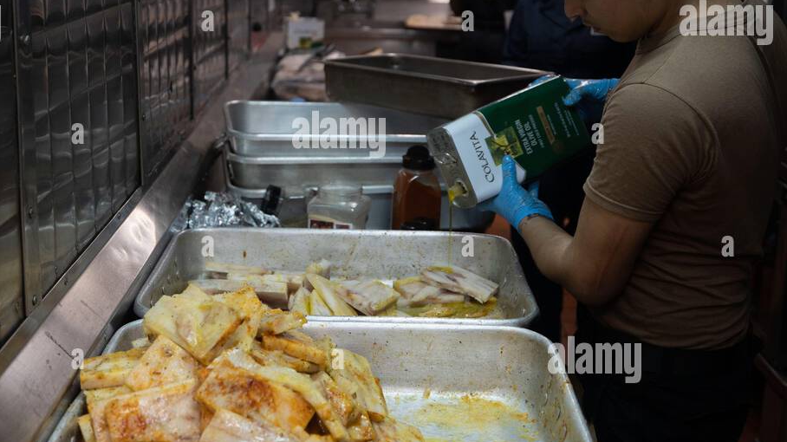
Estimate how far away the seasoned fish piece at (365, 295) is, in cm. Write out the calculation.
Endpoints: (340, 296), (398, 293)
Actual size ≈ 13.0 cm
Size in pixels = √((398 - 340)² + (296 - 293)²) = 58 px
Focal length ≈ 970 px
Depth = focal length · actual size / size in pixels = 970 · 13.0 / 58 = 217.4 cm
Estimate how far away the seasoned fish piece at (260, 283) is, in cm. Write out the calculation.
Endpoints: (227, 279), (303, 282)
Actual size ≈ 17.2 cm
Size in pixels = √((303 - 227)² + (282 - 279)²) = 76 px
Depth = focal length · actual size / size in pixels = 970 · 17.2 / 76 = 219.5 cm
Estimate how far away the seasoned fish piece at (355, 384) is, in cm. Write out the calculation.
Endpoints: (336, 347), (378, 420)
Actual size ≈ 14.5 cm
Size in pixels = √((378 - 336)² + (420 - 347)²) = 84 px
Depth = focal length · actual size / size in pixels = 970 · 14.5 / 84 = 167.4 cm
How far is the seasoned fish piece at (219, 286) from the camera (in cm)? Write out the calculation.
Endpoints: (190, 283), (289, 301)
Actual size ≈ 21.9 cm
Size in pixels = √((289 - 190)² + (301 - 283)²) = 101 px
Depth = focal length · actual size / size in pixels = 970 · 21.9 / 101 = 210.3 cm
